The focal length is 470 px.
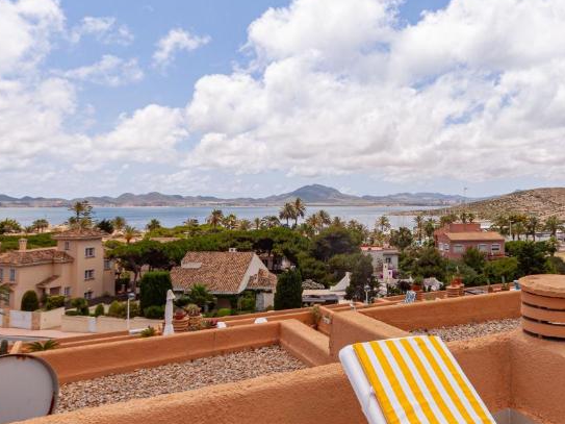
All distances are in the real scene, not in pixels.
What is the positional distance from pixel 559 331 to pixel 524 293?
0.37 metres

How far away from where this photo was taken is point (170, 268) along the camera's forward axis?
47.0 metres

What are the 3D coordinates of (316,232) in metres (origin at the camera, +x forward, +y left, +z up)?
(66.96, -5.37, -2.81)

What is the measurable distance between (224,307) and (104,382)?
105 feet

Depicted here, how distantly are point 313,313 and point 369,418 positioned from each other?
7.24 metres

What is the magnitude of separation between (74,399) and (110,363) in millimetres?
993

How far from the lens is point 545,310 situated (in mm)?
3283

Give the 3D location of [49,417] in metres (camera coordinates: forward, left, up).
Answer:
(2.66, 1.09, -0.98)

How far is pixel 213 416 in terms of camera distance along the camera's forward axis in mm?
2790

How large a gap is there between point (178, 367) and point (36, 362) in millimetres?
3763

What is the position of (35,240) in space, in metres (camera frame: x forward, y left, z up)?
(55.91, 25.29, -2.59)

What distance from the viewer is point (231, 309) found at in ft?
126

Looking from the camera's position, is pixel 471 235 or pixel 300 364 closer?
pixel 300 364

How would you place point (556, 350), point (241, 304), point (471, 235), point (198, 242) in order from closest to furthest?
point (556, 350) < point (241, 304) < point (198, 242) < point (471, 235)

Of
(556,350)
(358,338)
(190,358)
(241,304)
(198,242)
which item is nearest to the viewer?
(556,350)

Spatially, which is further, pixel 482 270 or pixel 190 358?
pixel 482 270

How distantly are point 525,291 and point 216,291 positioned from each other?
3841cm

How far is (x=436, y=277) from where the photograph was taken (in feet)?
148

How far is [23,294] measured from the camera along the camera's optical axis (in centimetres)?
3754

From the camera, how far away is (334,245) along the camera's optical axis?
56.9m

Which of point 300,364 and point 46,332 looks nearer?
point 300,364

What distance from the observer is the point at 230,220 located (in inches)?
3263

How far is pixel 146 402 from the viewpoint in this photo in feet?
9.00
